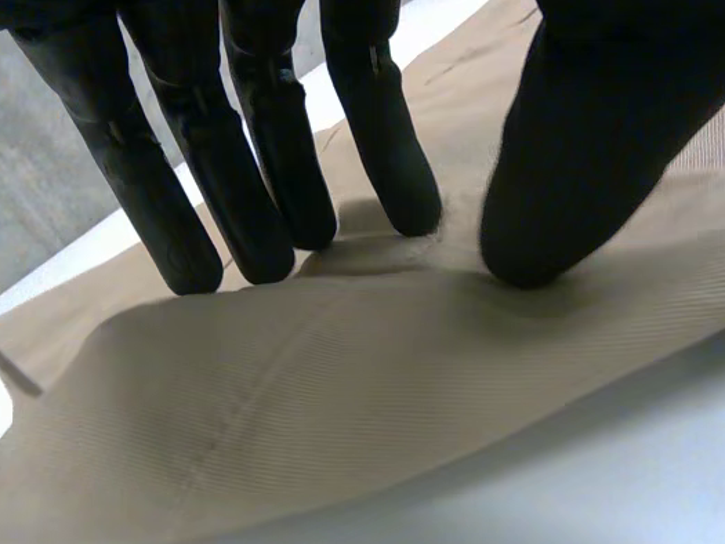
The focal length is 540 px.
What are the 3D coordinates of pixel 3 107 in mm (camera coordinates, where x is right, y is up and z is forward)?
(-297, 137, 442)

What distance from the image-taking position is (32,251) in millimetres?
455

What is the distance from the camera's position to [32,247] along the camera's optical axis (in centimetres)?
45.5

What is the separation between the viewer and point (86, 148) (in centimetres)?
49.0

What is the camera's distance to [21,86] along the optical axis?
453 millimetres

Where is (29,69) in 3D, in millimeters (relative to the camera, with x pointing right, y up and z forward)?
(-283, 172, 458)

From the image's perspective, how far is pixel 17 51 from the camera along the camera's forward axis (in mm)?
451

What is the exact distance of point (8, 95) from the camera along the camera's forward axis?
1.462 feet

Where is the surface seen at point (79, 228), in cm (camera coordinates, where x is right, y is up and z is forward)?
(-25.7, 4.0, 48.4)

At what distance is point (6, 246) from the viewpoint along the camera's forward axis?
1.445ft

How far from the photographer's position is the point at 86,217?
0.489 m

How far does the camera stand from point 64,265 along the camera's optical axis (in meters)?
0.432
